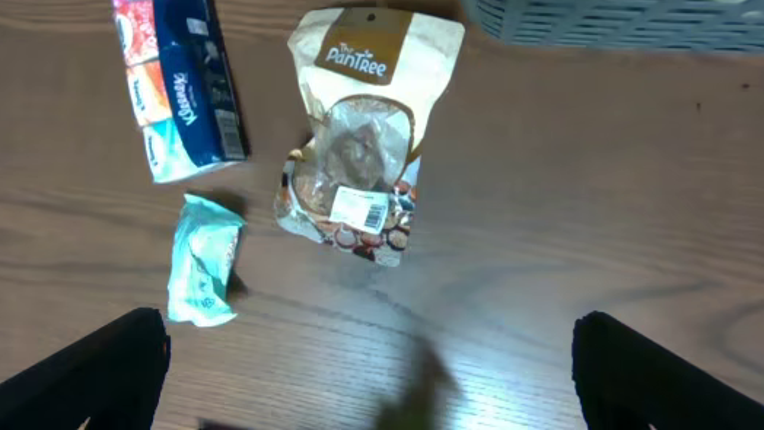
Operator: If the robot finishes with the beige PanTree pouch and moves on to the small teal packet at x=210, y=225, is its sideways motion in the image to the left or right?
Robot: Left
Operator: If you pan a magnifier upward starting at the photo's bottom edge, which of the small teal packet at x=210, y=225 or the beige PanTree pouch does it pass over first?
Robot: The small teal packet
Operator: Suppose the wrist-camera picture is spun 180 degrees. Of the beige PanTree pouch or the small teal packet at x=210, y=225, which ends up closer to the image's bottom?
Robot: The beige PanTree pouch
Operator: Answer false or true: in the wrist camera view, the gripper is to the right of the small teal packet at x=210, y=225.
Robot: True
